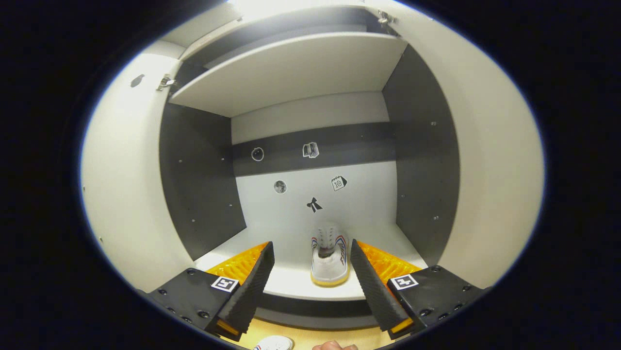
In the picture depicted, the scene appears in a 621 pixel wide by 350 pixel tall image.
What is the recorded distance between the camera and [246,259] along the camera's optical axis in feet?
0.330

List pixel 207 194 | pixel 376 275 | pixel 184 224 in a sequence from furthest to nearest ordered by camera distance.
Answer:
1. pixel 207 194
2. pixel 184 224
3. pixel 376 275

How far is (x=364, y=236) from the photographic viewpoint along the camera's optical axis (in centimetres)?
35.0

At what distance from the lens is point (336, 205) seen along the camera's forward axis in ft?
1.350

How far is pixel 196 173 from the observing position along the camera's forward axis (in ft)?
1.002

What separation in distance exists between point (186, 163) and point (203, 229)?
18.7cm

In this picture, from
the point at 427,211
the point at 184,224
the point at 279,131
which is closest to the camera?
the point at 427,211

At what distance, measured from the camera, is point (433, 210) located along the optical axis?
0.181 meters

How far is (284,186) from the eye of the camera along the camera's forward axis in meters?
0.433

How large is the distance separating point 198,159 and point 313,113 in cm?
33.4

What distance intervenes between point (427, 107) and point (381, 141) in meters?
0.209

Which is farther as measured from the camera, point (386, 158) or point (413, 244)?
point (386, 158)

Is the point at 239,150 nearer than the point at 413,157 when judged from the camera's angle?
No

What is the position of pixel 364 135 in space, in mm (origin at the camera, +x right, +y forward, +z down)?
(138, 371, -127)

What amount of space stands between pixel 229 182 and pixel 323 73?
42.4 centimetres

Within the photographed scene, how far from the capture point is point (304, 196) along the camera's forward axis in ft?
1.394

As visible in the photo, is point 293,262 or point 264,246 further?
point 293,262

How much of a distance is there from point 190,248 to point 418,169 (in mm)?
518

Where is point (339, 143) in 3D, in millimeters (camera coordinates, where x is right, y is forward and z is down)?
(74, 387, -104)

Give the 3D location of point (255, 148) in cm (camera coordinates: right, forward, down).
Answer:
(-16.8, 43.3, -10.0)

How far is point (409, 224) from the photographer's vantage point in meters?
0.281

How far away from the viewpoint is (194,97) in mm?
229

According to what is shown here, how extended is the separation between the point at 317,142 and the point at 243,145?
23.4cm
